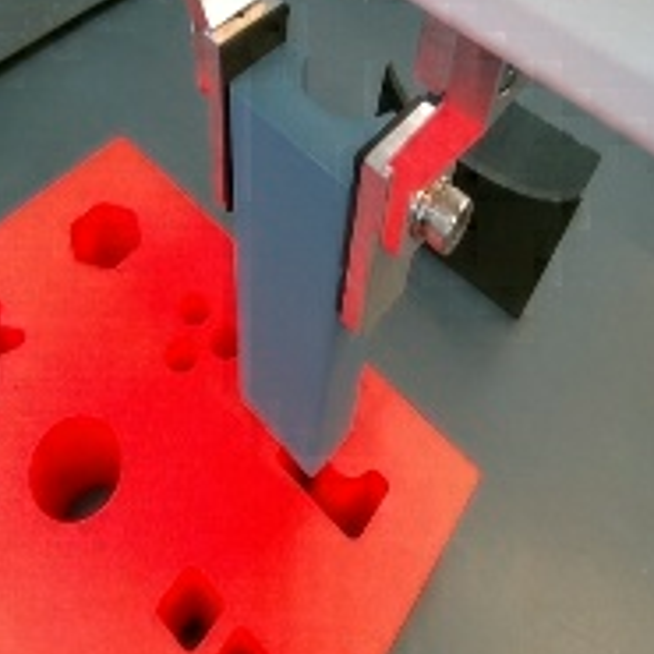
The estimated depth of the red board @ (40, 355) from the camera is 22.4 centimeters.
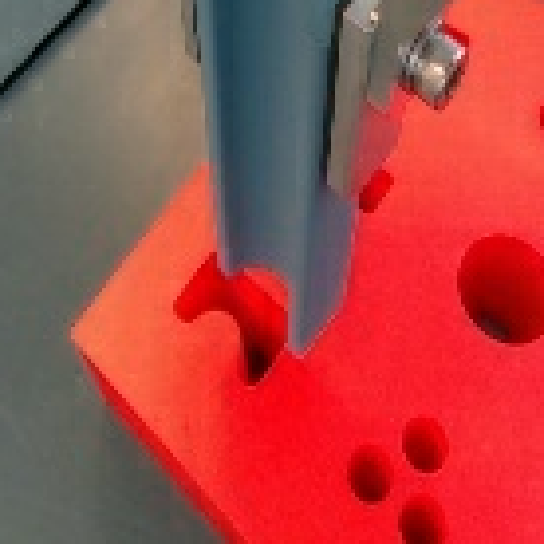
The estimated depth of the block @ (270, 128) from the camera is 15.0 centimeters.
